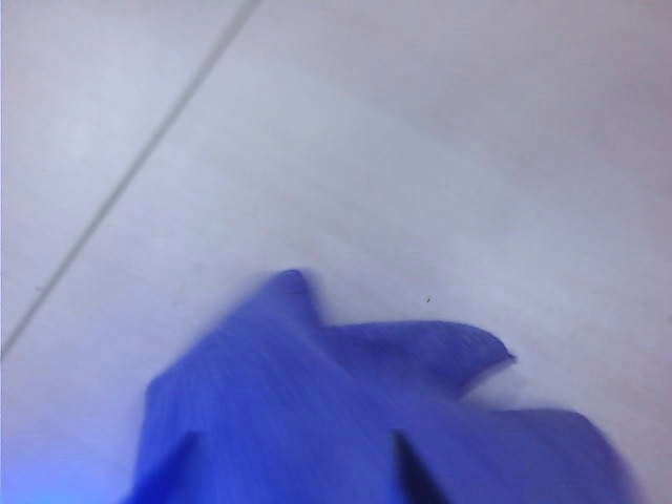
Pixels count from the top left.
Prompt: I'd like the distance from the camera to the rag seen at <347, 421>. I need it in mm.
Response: 209 millimeters

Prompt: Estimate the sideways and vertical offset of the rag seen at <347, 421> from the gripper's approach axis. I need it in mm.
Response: right 9 millimeters, down 92 millimeters

